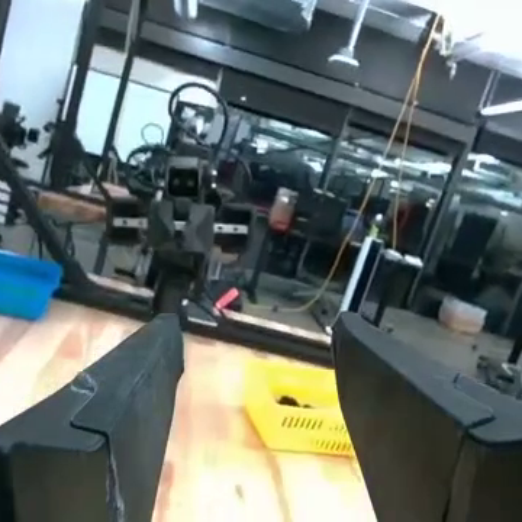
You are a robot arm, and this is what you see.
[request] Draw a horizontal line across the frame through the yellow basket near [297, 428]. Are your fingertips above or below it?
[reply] above
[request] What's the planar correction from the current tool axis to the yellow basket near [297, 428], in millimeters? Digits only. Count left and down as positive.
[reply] -69, 284
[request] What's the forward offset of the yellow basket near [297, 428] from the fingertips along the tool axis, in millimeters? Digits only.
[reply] 304
